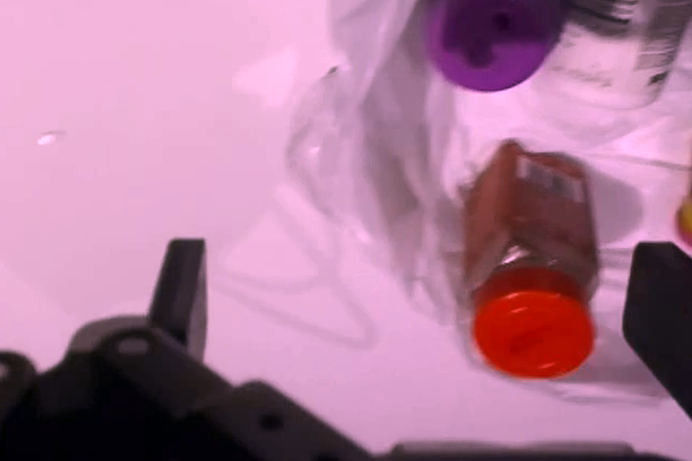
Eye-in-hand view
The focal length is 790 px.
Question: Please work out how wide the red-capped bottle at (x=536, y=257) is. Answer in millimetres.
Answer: approx. 53mm

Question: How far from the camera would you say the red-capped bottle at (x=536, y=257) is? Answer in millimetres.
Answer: approx. 303mm

